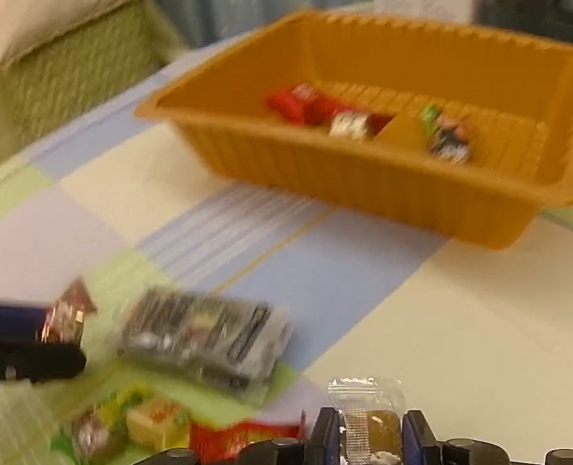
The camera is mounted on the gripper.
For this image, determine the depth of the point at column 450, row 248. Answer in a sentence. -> The depth is 25.3 centimetres.
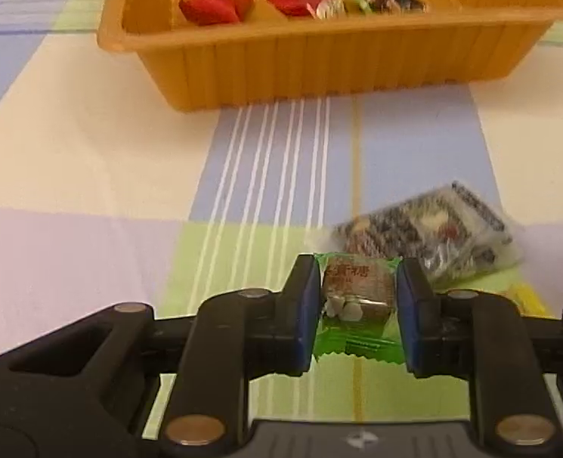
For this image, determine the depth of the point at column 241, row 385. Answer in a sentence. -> The depth is 7.7 centimetres.
